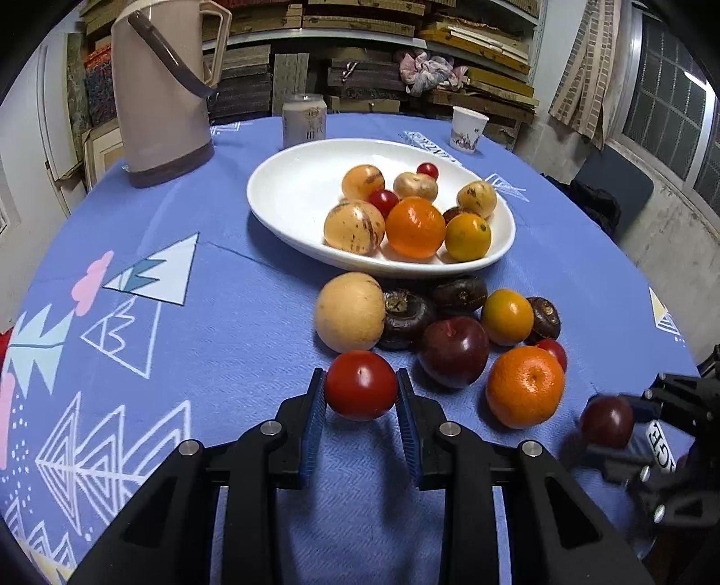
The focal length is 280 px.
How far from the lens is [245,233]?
22.8cm

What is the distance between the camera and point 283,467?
2.59 inches

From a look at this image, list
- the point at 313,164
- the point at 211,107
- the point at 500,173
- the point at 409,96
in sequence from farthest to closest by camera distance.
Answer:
1. the point at 409,96
2. the point at 211,107
3. the point at 500,173
4. the point at 313,164

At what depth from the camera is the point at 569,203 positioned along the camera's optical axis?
37.8 centimetres

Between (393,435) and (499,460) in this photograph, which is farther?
(393,435)

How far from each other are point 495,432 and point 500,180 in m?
0.40

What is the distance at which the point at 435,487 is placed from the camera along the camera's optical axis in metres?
0.07

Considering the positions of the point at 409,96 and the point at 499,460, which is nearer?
the point at 499,460

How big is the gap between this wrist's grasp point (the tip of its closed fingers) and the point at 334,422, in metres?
0.03

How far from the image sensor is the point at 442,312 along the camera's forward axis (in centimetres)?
17.2

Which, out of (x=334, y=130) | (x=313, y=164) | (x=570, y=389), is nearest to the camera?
(x=570, y=389)

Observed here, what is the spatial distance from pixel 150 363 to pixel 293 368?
101 mm

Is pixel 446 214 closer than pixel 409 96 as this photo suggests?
Yes

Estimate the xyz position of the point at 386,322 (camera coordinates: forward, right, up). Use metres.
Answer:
(0.159, 0.014, -0.009)

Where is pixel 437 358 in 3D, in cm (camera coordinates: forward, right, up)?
(13.2, 3.8, -2.6)

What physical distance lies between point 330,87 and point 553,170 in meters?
1.34

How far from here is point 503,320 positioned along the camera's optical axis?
15.7cm

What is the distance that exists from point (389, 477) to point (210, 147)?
48.9cm

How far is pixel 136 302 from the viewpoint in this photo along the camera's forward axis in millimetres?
170

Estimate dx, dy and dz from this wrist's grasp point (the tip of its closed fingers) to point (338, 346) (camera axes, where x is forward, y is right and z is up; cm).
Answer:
(1.4, -1.2, 1.4)

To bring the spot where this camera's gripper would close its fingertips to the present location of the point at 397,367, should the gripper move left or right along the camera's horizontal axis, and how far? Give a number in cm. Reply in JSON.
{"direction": "right", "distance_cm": 2.1}

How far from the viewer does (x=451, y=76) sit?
3.216 feet

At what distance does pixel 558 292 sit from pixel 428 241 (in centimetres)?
15.2

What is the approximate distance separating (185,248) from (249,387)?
15.5 cm

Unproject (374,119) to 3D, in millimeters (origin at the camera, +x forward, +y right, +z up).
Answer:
(530, 31, 430)

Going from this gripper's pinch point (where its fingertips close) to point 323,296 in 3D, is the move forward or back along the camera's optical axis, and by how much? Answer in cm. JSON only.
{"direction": "forward", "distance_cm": 2.0}

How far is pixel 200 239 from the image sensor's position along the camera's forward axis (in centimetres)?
22.0
